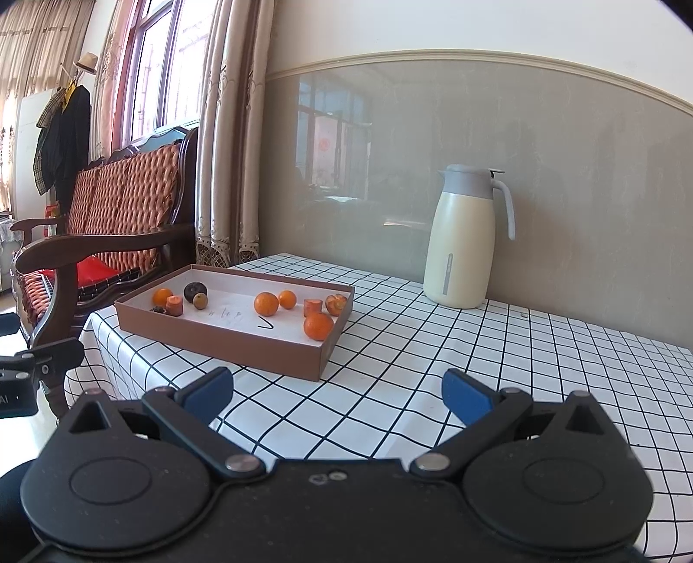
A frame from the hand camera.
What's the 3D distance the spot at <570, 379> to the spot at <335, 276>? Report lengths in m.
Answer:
0.525 metres
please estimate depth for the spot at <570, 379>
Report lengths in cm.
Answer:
36.2 centimetres
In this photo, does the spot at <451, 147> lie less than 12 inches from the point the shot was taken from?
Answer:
No
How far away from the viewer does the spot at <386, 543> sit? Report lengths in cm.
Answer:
3.7 centimetres
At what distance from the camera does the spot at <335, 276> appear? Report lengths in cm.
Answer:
73.2 centimetres
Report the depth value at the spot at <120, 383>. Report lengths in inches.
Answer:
16.6 inches
